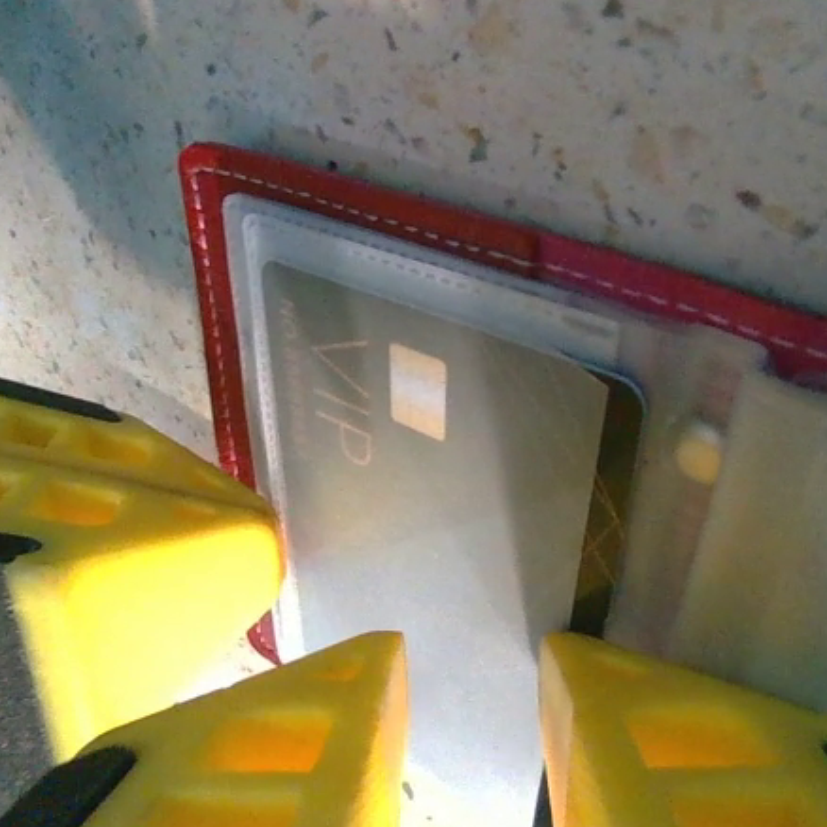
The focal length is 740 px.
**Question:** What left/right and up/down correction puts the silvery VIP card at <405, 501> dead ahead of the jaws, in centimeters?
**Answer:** Left: 0.9 centimeters / up: 1.6 centimeters.

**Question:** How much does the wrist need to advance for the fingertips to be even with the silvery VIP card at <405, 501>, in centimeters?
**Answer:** 1.4 centimeters.

